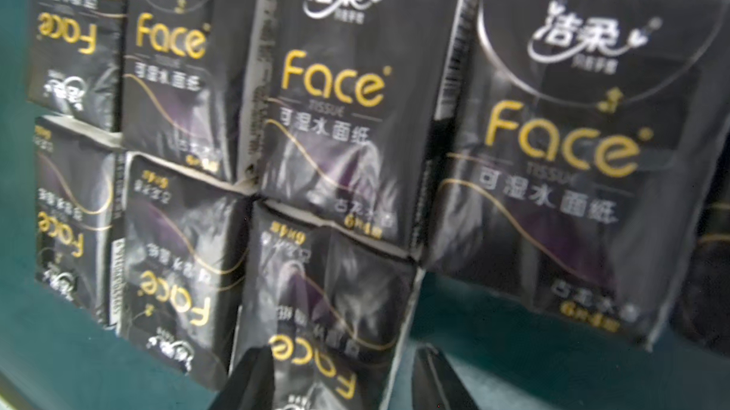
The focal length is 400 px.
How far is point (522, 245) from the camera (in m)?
0.082
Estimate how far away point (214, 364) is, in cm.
12.2
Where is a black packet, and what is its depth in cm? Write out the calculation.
Pixel: (324, 294)
Opposite edges: (239, 324), (398, 365)
Size in the image = sqrt((398 - 239)^2 + (365 - 324)^2) = 164 px
Real size ≈ 4.5 cm
Distance from the camera = focal length * real size / size in the image = 400 * 4.5 / 164 = 11.0 cm
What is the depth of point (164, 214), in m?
0.121
